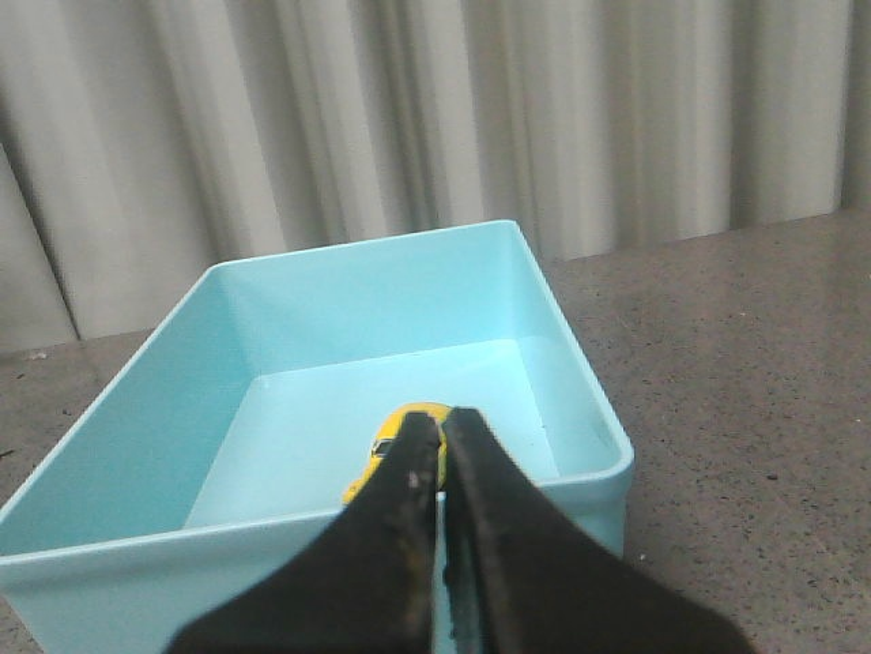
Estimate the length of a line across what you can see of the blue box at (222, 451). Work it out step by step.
Actual size: about 23.7 cm
Opposite edges: (13, 496), (592, 373)
Apparent size = sqrt((592 - 13)^2 + (496 - 373)^2) = 592 px
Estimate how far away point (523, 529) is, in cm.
7.3
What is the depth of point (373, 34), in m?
0.62
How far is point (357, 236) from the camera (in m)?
0.69
